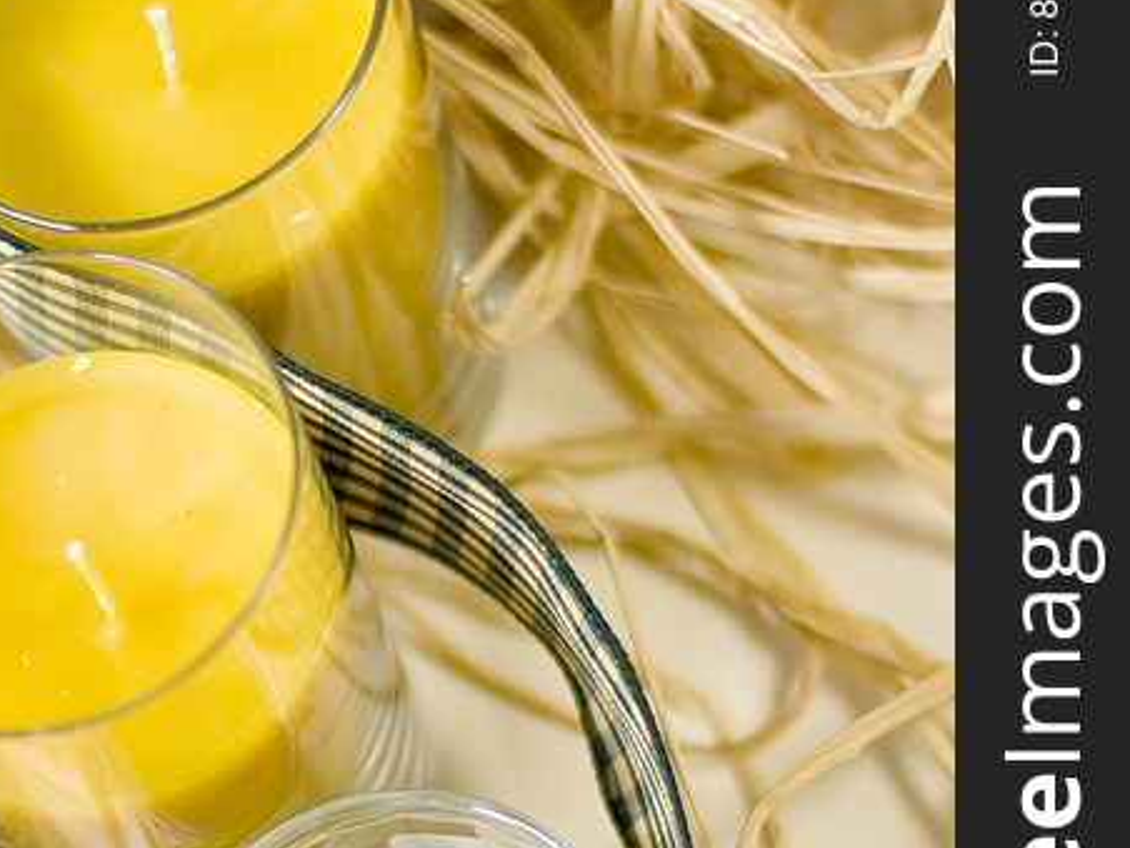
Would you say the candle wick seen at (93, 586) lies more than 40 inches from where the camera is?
nope

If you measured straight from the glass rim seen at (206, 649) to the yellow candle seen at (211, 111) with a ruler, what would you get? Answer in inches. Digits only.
4

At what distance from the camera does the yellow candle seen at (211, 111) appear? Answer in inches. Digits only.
23

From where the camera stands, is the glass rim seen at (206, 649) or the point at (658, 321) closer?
glass rim seen at (206, 649)

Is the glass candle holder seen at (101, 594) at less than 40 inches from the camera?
yep

